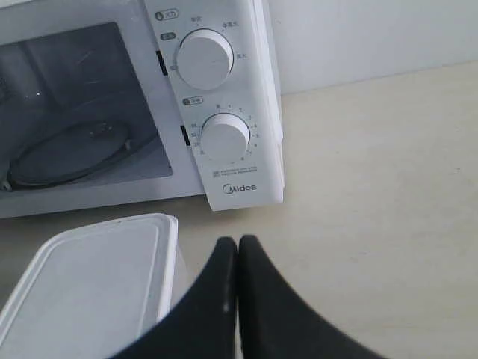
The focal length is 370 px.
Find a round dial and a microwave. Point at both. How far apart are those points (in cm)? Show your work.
Round dial: at (205, 57), depth ≈ 29.5 cm
Microwave: at (135, 100), depth ≈ 54.3 cm
Gap in the image plane ≈ 12.4 cm
Depth gap = 54.3 - 29.5 = 24.8 cm
Straight-line distance = √(gap in the image plane² + depth gap²) = √(12.4² + 24.8²) = 27.7 cm
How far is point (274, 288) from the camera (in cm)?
8.5
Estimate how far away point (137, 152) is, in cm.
48.7
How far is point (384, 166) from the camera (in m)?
0.432
